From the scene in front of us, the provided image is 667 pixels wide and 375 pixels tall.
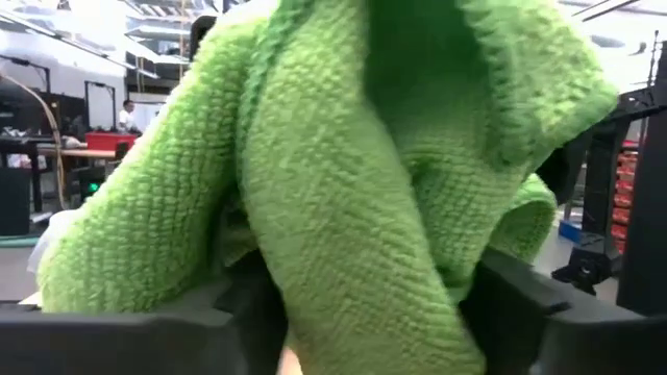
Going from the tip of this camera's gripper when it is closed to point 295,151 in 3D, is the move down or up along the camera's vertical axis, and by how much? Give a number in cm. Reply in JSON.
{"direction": "up", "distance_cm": 2.6}

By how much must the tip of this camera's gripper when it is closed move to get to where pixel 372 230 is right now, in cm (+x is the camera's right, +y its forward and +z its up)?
(-0.3, -4.7, 1.2)

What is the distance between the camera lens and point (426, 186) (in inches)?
2.93

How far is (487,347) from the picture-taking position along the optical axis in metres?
0.077

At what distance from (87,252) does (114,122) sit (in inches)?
224.64

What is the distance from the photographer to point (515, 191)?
0.073 m

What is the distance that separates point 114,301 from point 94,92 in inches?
228.97

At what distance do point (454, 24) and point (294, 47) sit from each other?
3.2 cm

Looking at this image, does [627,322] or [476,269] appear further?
[476,269]

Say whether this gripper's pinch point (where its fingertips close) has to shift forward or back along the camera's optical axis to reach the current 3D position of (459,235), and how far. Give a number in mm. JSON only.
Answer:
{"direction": "back", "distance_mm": 38}

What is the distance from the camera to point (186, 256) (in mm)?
70

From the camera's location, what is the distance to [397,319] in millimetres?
65

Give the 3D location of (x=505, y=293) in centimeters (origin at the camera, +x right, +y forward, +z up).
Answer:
(3.6, 7.0, -2.2)

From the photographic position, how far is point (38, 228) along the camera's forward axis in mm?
3466

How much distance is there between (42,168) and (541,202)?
5.216 m

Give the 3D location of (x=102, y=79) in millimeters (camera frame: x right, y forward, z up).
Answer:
(-3316, 4739, 1576)

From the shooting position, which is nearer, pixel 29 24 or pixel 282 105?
pixel 282 105

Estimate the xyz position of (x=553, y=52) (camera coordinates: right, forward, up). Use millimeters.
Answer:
(41, 63, 26)

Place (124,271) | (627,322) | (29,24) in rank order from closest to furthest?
(627,322), (124,271), (29,24)

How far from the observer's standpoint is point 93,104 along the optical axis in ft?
15.236

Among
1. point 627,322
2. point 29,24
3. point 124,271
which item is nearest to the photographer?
point 627,322

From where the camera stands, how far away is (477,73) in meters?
0.068

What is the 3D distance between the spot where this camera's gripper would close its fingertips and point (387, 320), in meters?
0.045

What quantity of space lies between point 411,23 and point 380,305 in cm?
5.7

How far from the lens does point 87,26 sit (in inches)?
182.51

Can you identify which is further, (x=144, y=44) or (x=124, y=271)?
(x=144, y=44)
